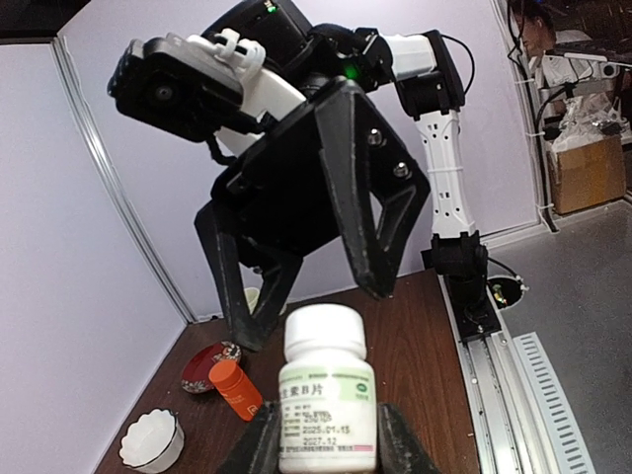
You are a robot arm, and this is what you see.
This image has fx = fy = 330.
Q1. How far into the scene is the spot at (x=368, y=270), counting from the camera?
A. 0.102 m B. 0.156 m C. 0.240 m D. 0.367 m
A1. A

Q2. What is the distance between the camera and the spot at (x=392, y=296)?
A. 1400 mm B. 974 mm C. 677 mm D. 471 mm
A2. C

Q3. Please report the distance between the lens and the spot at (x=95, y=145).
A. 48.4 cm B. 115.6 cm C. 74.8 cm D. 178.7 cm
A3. C

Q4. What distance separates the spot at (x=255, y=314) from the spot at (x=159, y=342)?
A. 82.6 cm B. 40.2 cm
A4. A

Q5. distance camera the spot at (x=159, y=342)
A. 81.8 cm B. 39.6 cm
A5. A

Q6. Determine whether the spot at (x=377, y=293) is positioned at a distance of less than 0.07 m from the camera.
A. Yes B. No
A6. B

